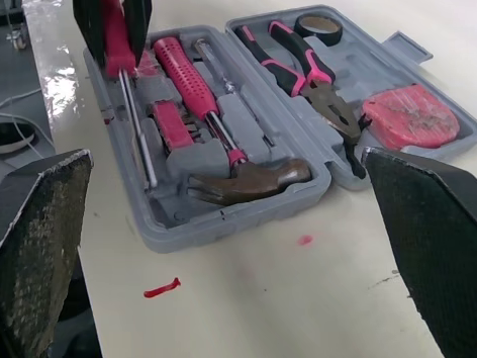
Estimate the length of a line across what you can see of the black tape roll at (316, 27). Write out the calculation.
Real size ≈ 4.3 cm
Edges: (296, 20), (341, 36)
Size in pixels = √((341 - 296)² + (36 - 20)²) = 48 px
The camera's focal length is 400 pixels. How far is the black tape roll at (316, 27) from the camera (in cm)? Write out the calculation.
Depth = focal length · real size / size in pixels = 400 · 4.3 / 48 = 35.8 cm
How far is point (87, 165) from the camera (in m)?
0.100
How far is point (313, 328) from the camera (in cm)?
20.0
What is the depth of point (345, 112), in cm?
27.9
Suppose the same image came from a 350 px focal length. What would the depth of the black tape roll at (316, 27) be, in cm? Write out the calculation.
Depth = focal length · real size / size in pixels = 350 · 4.3 / 48 = 31.4 cm
